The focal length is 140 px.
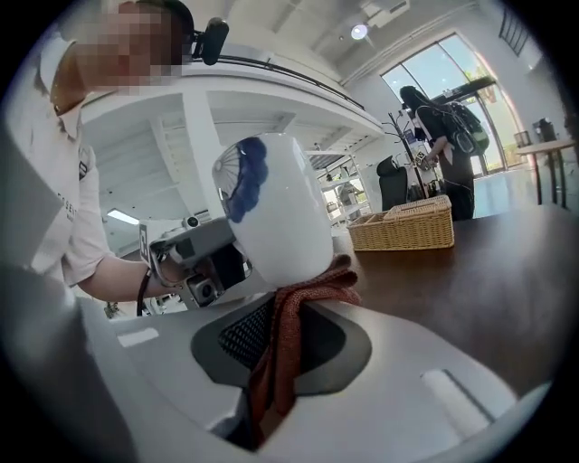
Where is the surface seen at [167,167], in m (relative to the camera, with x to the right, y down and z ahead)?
(-1.894, -0.930, 1.607)

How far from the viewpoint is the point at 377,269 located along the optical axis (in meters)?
0.294

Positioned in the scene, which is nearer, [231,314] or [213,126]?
[231,314]

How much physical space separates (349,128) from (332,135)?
20.44 inches

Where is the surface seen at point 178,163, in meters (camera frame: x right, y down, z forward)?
(-1.972, -1.145, 1.906)

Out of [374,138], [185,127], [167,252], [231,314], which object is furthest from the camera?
[374,138]

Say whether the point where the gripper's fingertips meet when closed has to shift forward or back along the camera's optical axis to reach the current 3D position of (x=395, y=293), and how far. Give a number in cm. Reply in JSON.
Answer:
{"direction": "forward", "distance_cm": 9.1}

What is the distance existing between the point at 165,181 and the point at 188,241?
2.921 meters

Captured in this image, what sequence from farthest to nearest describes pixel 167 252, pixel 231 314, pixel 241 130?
pixel 241 130 → pixel 167 252 → pixel 231 314

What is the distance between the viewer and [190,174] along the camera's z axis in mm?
2397

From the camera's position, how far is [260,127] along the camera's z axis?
6.846 feet

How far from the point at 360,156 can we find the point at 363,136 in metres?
0.791

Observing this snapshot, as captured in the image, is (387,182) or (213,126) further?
(387,182)

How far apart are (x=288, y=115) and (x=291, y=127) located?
224mm

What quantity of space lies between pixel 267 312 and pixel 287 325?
1.8 cm

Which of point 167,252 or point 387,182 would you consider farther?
point 387,182

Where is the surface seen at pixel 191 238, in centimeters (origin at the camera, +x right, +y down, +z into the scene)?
(-9.8, 1.1, 11.9)

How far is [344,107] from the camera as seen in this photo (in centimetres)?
214.9

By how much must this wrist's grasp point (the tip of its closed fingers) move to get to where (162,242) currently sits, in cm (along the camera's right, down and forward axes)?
(-14.5, -3.4, 2.2)

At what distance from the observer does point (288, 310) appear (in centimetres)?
8.6

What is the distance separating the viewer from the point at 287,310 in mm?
86

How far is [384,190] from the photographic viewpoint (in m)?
1.261

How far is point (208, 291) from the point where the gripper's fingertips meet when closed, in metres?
0.123

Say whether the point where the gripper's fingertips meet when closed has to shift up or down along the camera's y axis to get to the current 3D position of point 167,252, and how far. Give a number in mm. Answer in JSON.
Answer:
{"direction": "up", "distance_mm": 23}

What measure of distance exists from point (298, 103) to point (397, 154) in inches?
142.29

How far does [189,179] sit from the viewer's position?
8.288 ft

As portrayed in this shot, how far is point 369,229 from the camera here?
37.6cm
